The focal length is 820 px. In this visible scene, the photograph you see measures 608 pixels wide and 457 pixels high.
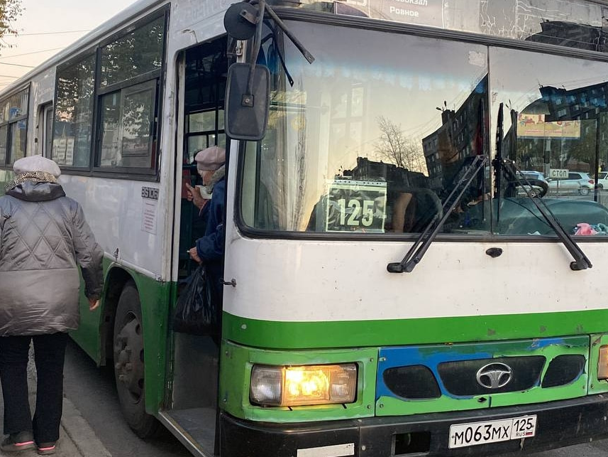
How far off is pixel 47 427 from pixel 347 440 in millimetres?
2148

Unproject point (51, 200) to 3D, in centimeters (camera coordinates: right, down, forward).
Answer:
(-146, -16, 470)

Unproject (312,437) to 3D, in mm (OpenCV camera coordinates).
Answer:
(37, 911, 3573)

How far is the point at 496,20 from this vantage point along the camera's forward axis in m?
4.10

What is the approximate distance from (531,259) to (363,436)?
125 centimetres

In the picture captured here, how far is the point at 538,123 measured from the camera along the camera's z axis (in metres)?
4.17

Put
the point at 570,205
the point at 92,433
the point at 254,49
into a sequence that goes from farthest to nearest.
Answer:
1. the point at 92,433
2. the point at 570,205
3. the point at 254,49

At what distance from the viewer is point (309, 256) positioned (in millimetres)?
3645

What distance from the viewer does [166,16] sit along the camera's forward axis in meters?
5.04

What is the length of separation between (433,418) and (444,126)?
1379 millimetres

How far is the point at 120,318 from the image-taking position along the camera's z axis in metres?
5.64

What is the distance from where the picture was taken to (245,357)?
3.68 m

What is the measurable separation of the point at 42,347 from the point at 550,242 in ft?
9.70

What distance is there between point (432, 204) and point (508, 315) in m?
0.69

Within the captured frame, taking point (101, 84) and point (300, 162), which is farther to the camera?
point (101, 84)

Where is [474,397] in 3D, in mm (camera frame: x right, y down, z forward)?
(817, 811, 3939)

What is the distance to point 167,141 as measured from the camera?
487cm

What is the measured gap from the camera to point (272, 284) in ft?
11.9

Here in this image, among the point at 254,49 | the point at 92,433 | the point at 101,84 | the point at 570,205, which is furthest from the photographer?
the point at 101,84

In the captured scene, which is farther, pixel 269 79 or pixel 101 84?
pixel 101 84

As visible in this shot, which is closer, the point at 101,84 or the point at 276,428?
the point at 276,428

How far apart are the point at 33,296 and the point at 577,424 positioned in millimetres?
2991

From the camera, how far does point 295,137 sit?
3694 millimetres
